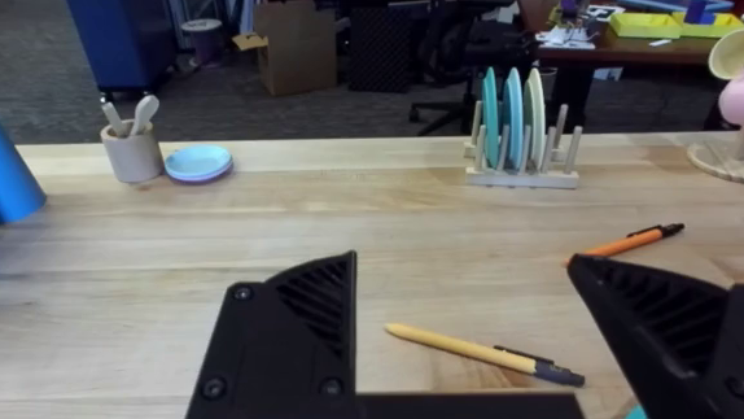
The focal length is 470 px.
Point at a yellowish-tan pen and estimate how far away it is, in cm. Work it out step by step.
Location: (484, 354)
Opposite edges: (388, 324), (584, 380)
Size in the image = √((584 - 388)² + (380 - 324)²) = 204 px
Physical size ≈ 14.5 cm
Distance from the camera = focal length · physical size / size in the image = 470 · 14.5 / 204 = 33.4 cm
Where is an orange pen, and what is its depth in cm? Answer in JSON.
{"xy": [633, 239], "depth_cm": 45.7}
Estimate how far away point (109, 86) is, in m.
3.14
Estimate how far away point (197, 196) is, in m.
0.55
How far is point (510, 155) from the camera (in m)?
0.53
